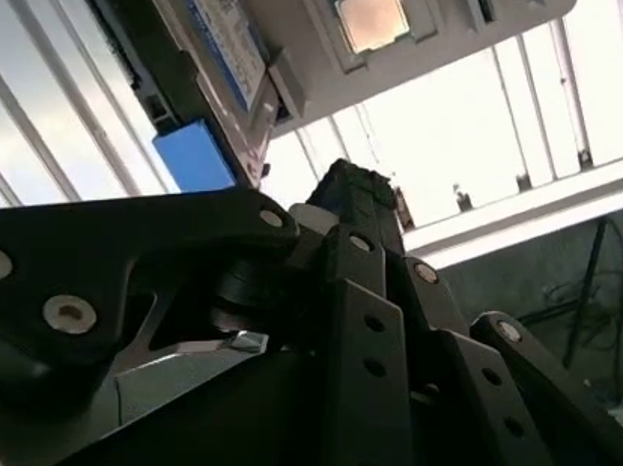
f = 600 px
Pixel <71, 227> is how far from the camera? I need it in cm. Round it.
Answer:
9 centimetres
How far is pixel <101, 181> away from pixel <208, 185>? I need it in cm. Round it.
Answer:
20 centimetres
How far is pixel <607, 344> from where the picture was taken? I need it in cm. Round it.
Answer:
150 centimetres
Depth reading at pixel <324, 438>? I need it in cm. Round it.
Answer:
7 centimetres
